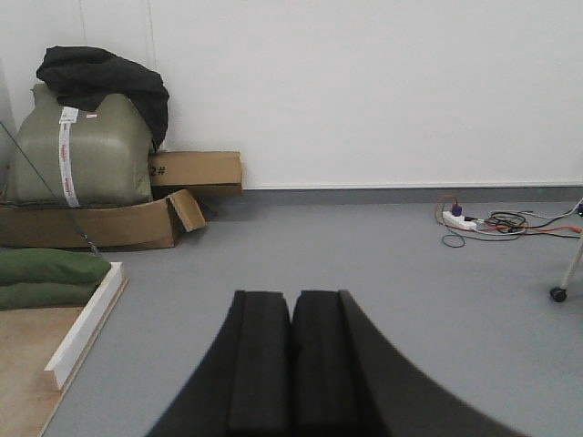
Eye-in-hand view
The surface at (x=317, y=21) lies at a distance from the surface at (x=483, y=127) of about 3.7 ft.
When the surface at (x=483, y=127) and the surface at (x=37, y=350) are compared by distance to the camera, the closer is the surface at (x=37, y=350).
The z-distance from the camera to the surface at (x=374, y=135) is 8.5 ft.
